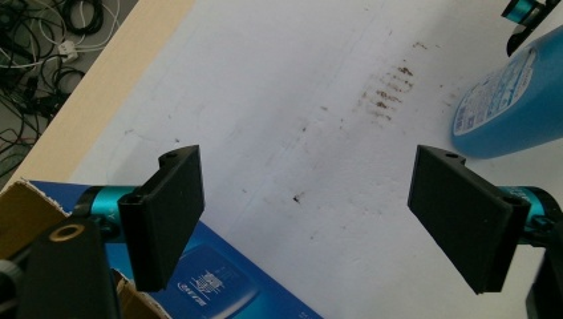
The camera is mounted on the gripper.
Find a blue bottle and give the pixel. If something is missing from the image, reply 'unknown'.

(511, 100)

How much is the distance from the point at (347, 305) to the point at (124, 28) (cm)?

42.5 cm

